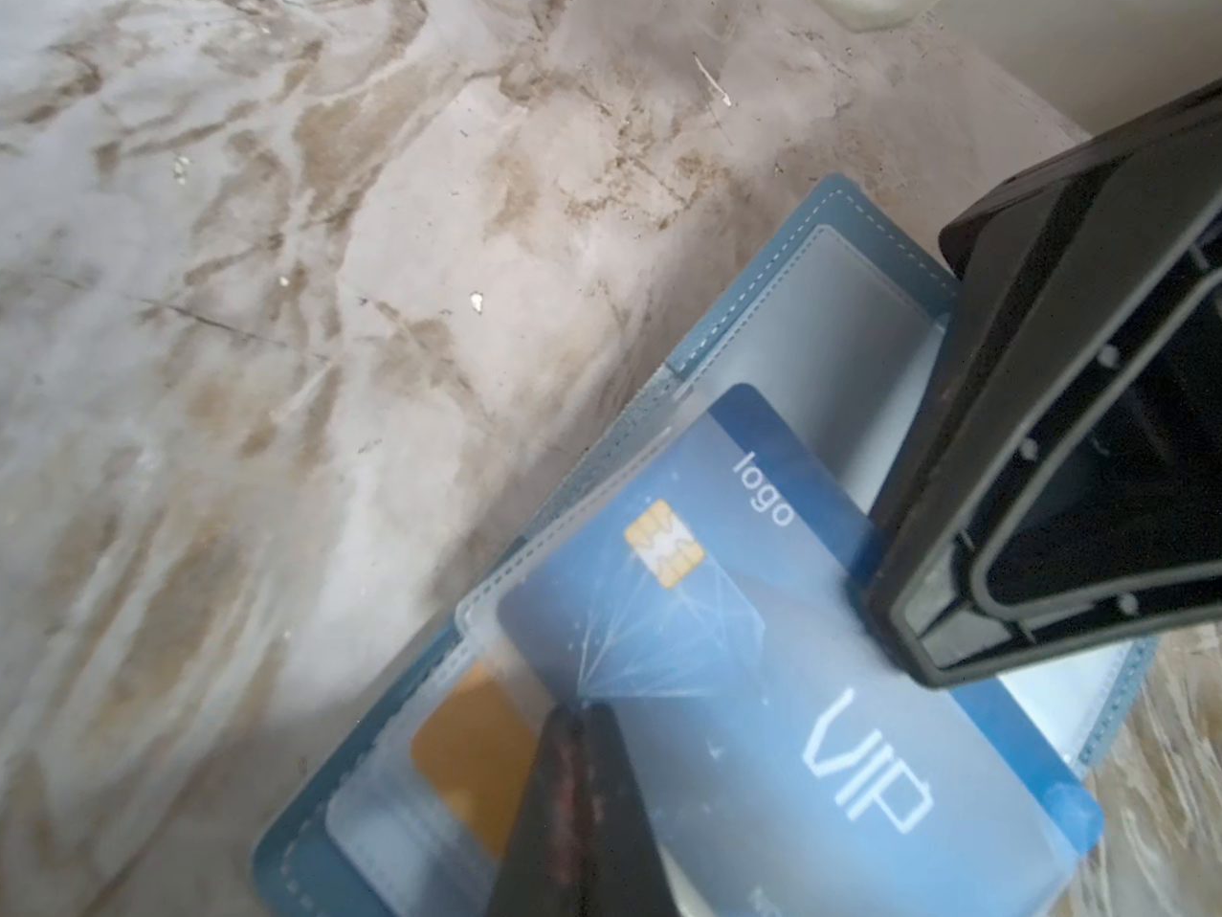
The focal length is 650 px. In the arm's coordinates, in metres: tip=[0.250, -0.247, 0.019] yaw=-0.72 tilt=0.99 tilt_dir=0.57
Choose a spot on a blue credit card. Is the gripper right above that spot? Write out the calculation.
Blue credit card: at (755, 734)
Going straight down, the gripper lands at: (554, 740)
Offset right in the picture ≈ 0.022 m
Offset up in the picture ≈ 0.001 m
Picture right, in the arm's axes = (cos(yaw), sin(yaw)) = (cos(-0.72), sin(-0.72)) = (0.752, -0.659)
Picture up, in the arm's axes = (-sin(yaw), cos(yaw)) = (0.659, 0.752)
Move = offset right * picture right + offset up * picture up = 0.022 * (0.752, -0.659) + 0.001 * (0.659, 0.752) = (0.017, -0.014) m
New position = tip + move = (0.250, -0.247) + (0.017, -0.014) = (0.267, -0.261) m
Distance to move = sqrt(0.017^2 + (-0.014)^2) = 0.022 m
Lined up (within 0.02 m)? 0.022 >= 0.02, so no
